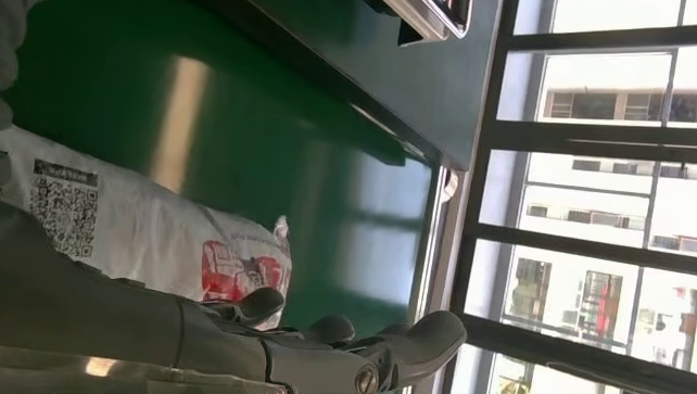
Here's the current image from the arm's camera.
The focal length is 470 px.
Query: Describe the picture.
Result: A dark robotic hand is beside a white package with a QR code and red print on a green conveyor surface, with large windows looking out on a pale building.
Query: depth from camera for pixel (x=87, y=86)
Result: approx. 0.29 m
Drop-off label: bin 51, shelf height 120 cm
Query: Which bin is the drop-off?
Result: The drop-off is bin 51.
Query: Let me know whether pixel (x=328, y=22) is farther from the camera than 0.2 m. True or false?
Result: true
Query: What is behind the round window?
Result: The window is not round but has rectangular panes, and a pale building is visible outside.
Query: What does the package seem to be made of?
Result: It seems to be made of thin plastic.
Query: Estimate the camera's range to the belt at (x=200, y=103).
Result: approx. 0.36 m
